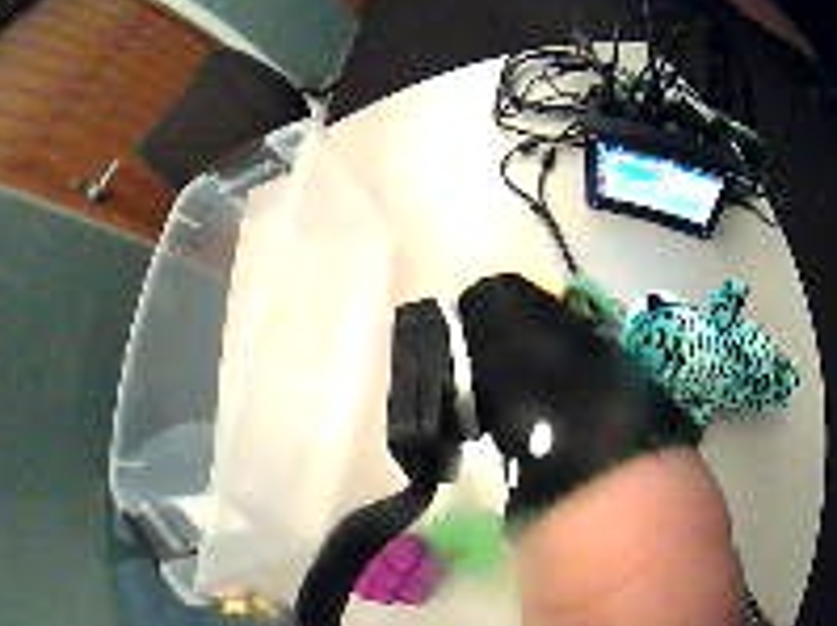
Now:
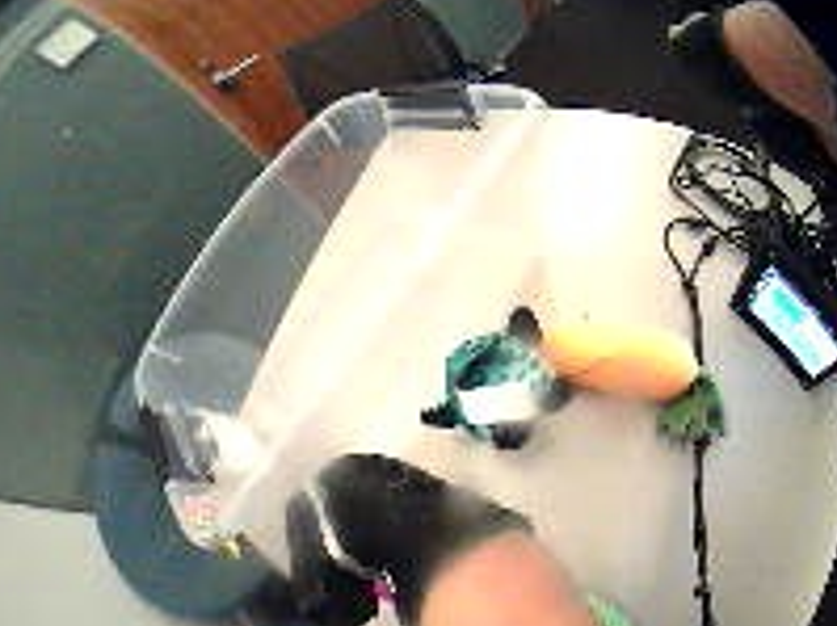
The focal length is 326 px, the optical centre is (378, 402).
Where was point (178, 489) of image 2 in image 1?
[173, 570]
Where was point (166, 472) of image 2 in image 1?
[159, 561]
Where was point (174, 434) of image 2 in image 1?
[155, 527]
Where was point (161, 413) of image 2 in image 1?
[141, 514]
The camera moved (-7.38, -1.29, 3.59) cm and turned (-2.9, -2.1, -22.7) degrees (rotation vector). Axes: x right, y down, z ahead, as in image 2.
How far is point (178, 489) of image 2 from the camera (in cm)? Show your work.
In image 1: (173, 570)
Lens distortion: too large to triangulate
Estimated depth ≈ 25.6 cm
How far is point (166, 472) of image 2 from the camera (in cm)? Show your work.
In image 1: (159, 561)
Lens distortion: too large to triangulate
Estimated depth ≈ 26.5 cm
